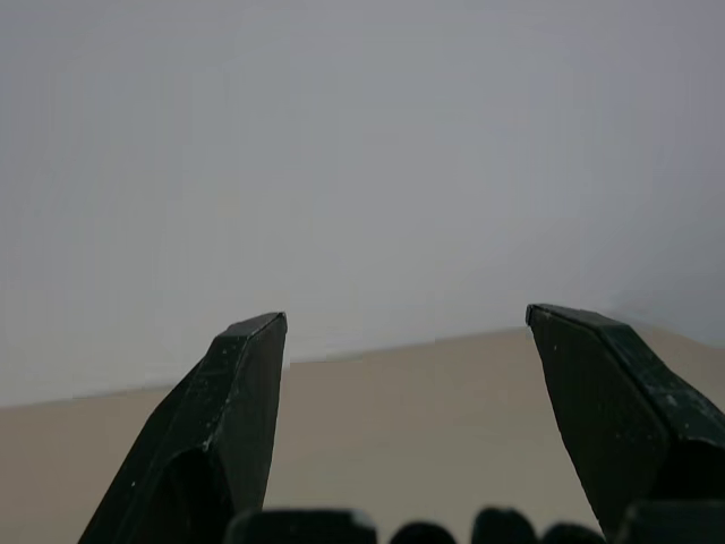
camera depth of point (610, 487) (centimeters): 7.0
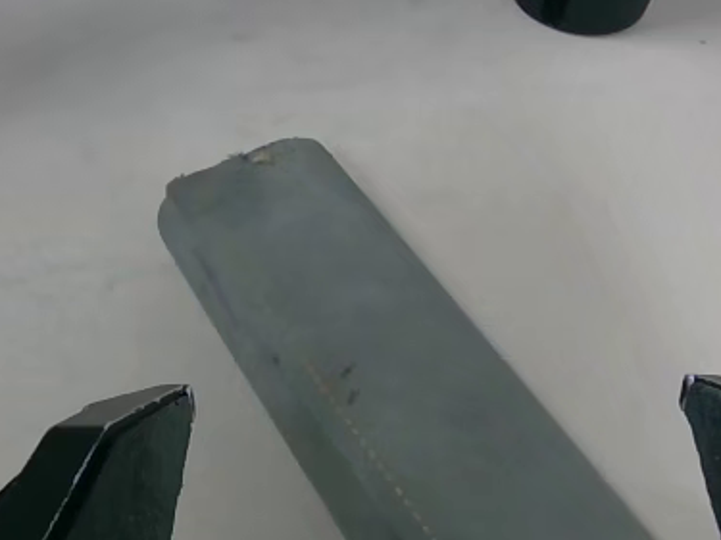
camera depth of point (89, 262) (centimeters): 19.7
